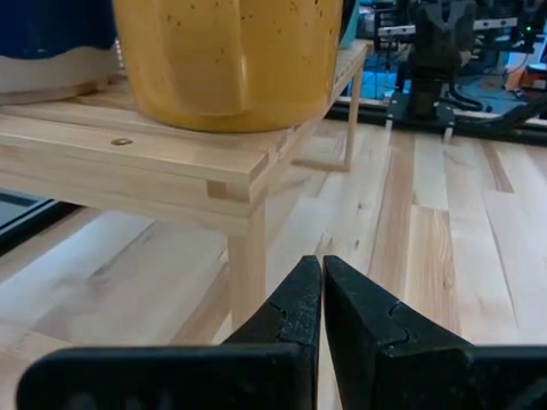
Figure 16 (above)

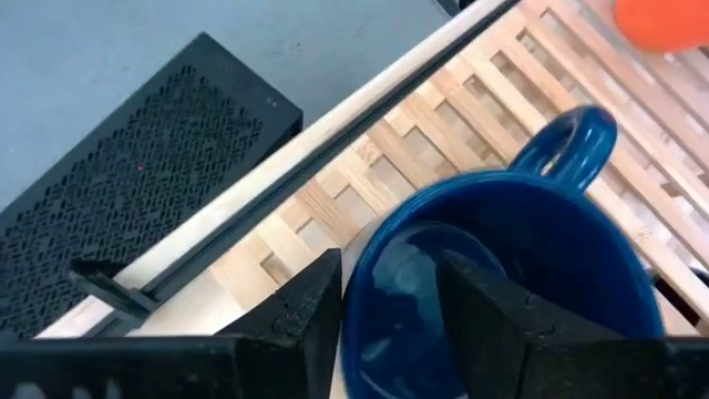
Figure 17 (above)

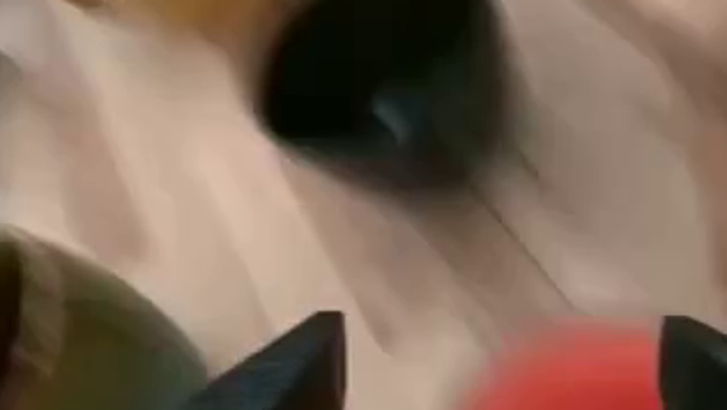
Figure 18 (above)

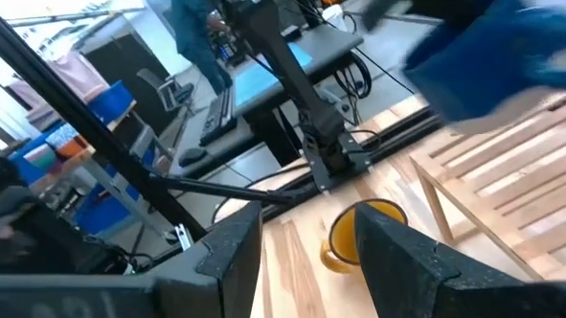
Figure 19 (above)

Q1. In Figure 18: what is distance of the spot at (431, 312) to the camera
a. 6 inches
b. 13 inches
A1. b.

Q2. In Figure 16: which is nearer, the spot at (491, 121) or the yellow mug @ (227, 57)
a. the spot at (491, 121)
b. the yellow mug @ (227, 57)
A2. b.

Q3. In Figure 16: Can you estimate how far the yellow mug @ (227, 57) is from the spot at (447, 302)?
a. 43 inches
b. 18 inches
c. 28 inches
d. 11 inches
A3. d.

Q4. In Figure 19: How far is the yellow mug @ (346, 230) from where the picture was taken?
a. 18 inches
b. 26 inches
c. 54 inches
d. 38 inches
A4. a.

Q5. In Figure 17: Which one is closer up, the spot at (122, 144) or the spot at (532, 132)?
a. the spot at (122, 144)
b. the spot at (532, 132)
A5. b.

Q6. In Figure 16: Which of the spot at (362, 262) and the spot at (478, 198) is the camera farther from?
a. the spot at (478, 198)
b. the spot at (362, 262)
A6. a.

